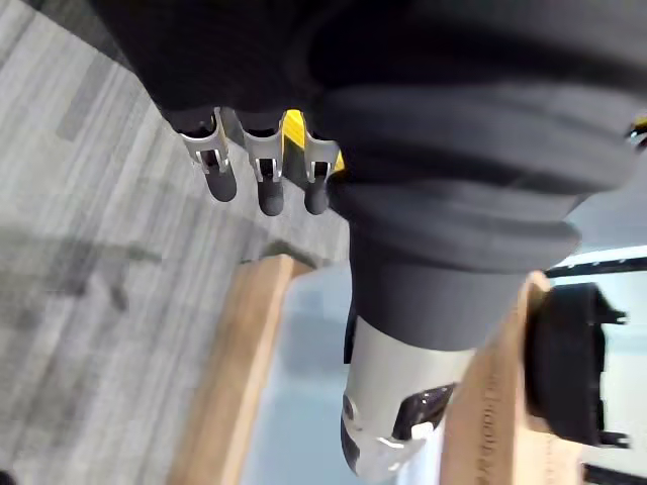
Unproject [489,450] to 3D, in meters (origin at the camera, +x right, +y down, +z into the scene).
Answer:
(0.120, 0.150, 0.231)

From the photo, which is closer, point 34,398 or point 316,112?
point 316,112

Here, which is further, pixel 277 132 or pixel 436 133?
pixel 277 132

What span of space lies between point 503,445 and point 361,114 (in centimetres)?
26.9

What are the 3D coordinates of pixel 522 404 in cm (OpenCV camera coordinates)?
(14.7, 11.7, 23.4)

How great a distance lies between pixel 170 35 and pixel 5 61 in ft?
2.102

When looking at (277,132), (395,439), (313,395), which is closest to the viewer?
(395,439)

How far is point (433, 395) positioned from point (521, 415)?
196 millimetres

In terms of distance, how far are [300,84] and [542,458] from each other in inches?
12.57

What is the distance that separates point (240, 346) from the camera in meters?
0.531

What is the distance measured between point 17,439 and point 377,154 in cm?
63.6

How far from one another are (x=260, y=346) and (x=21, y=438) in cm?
34.6

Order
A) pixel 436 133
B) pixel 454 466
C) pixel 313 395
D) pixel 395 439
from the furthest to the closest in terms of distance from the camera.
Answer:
pixel 313 395 → pixel 454 466 → pixel 395 439 → pixel 436 133

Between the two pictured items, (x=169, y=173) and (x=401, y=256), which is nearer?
(x=401, y=256)

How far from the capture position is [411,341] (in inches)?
3.29

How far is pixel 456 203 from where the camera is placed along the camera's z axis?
6.2cm

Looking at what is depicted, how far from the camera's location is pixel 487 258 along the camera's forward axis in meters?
0.068

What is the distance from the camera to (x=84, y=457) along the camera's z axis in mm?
465

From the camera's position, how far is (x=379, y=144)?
61 mm

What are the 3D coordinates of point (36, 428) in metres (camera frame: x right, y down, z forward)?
(-0.422, 0.254, 0.433)

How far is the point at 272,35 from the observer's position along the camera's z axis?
61 mm

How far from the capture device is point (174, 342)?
572mm

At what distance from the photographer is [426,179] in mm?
63
